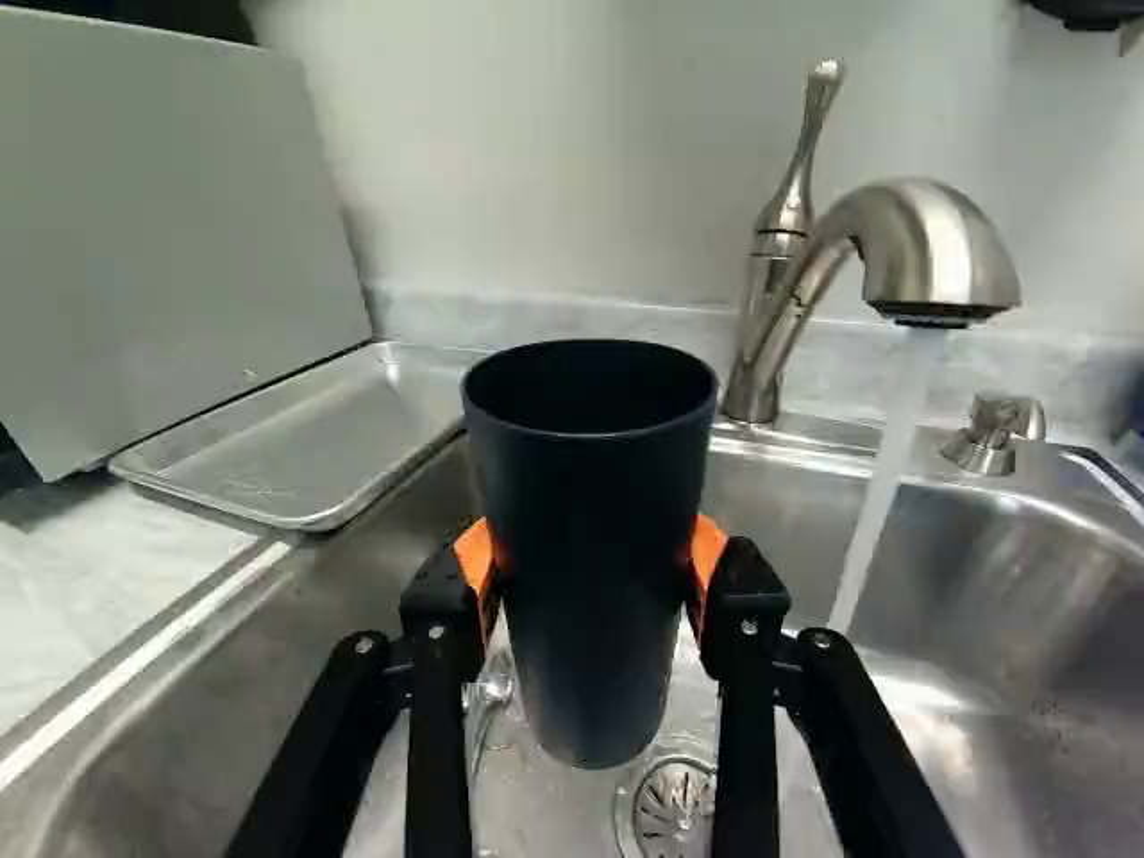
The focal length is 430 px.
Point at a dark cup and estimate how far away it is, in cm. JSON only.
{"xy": [617, 481], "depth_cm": 10.6}
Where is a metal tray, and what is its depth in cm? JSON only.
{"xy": [295, 456], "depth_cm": 38.0}
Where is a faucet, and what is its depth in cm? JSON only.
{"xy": [935, 258], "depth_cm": 15.6}
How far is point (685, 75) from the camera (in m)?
0.381
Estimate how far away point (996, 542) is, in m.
0.332
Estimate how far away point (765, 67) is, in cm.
36.1
